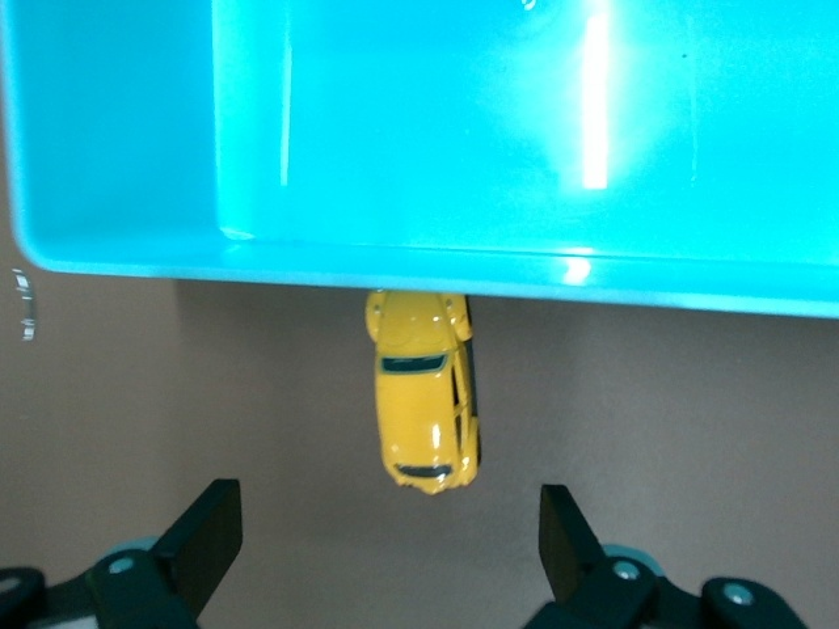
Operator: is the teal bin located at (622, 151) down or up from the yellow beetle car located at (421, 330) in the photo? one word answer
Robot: Up.
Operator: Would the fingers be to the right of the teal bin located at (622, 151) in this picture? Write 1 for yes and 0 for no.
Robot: 0
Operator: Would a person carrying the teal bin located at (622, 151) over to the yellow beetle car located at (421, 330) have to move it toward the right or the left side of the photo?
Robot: Left.
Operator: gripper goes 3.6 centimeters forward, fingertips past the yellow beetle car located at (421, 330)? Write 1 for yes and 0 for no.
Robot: 0
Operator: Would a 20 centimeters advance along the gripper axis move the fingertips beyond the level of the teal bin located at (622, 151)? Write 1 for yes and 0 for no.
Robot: 1
